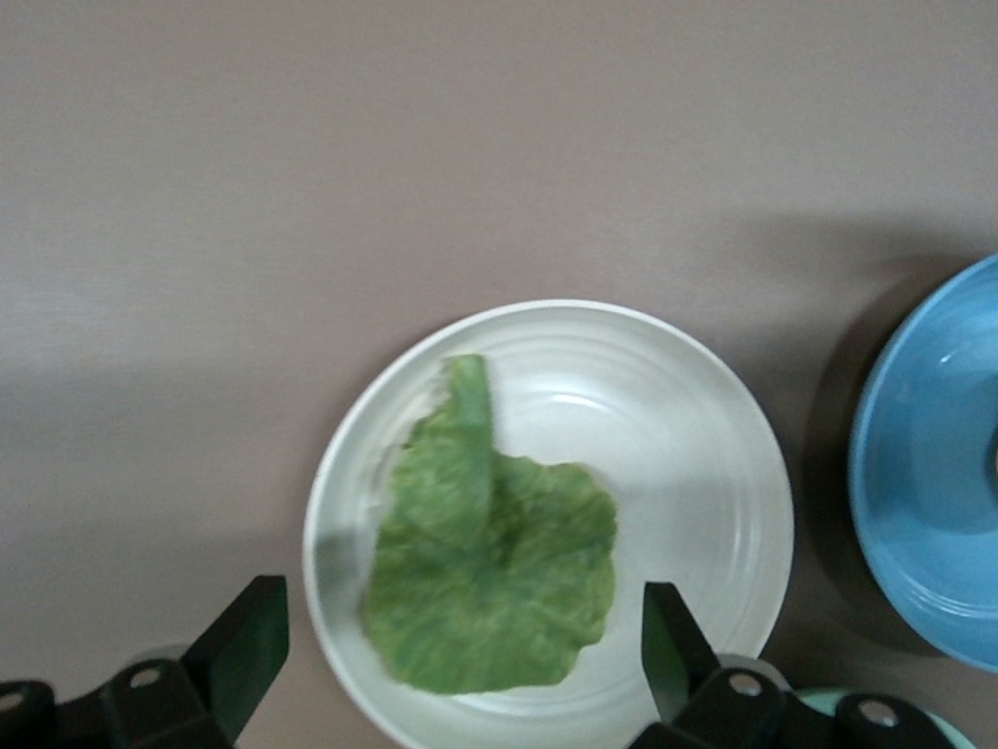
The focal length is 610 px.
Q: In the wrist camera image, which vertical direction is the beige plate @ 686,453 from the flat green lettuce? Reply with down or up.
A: Up.
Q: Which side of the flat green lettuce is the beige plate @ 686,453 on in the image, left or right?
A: Right.
